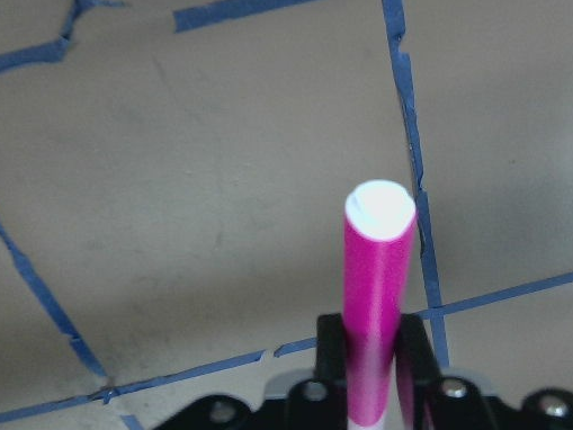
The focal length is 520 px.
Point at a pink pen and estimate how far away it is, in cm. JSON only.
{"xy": [379, 224], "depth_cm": 11.0}
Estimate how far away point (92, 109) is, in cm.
26.4
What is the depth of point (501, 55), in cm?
27.7
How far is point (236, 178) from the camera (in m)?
0.294
